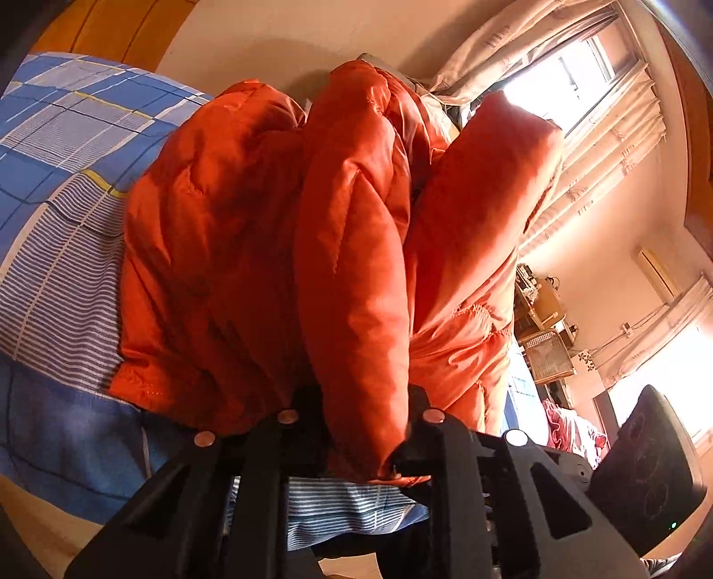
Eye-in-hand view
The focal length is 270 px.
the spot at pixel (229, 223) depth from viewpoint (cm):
9.9
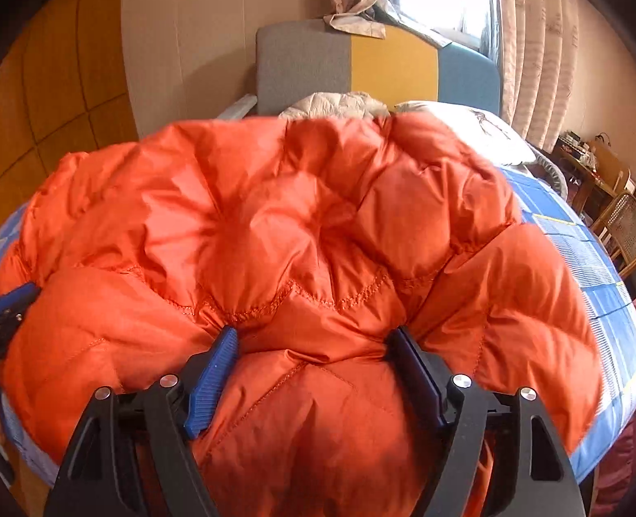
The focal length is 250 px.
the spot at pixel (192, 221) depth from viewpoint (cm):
11.9
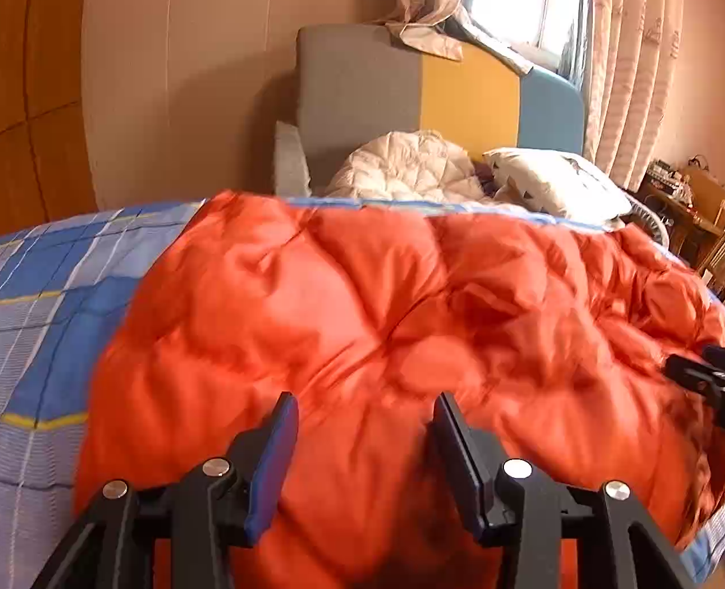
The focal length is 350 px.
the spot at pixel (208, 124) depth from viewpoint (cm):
116.5
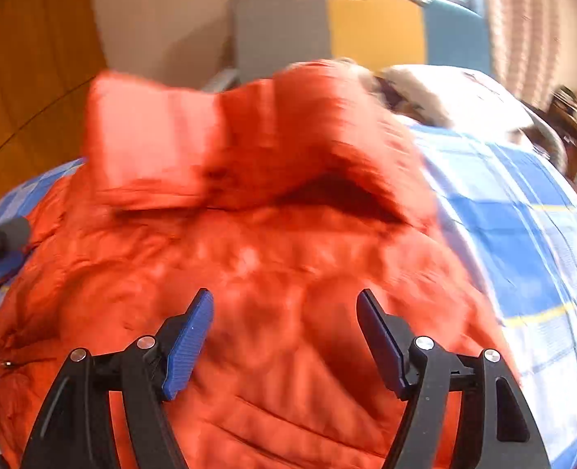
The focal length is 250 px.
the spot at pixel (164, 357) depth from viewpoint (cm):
6.5
